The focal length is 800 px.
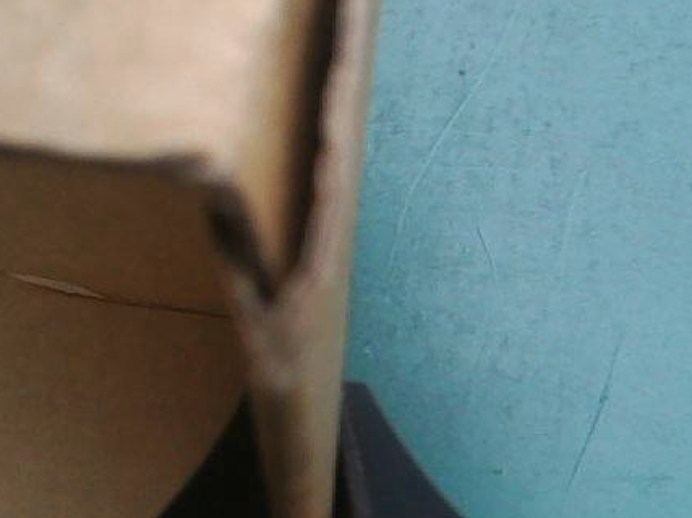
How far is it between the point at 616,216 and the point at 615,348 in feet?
0.129

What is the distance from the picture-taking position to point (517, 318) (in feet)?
0.789

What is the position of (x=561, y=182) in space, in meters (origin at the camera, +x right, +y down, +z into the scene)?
(0.065, -0.023, 0.247)

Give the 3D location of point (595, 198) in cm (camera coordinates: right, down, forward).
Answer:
(7.5, -1.8, 24.6)

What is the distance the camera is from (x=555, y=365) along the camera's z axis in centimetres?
23.8

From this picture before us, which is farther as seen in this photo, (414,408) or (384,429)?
(414,408)

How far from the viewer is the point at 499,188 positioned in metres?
0.247

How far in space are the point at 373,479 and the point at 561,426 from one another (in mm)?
157

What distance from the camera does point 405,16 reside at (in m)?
0.257

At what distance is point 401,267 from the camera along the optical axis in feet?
0.800

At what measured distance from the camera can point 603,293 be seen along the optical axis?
241 mm

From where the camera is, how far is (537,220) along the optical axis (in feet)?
0.805

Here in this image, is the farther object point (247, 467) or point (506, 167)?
point (506, 167)

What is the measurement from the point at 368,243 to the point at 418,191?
22 millimetres

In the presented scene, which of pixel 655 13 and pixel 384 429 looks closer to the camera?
pixel 384 429

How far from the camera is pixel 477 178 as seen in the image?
248 millimetres

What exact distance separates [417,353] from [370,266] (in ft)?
0.097
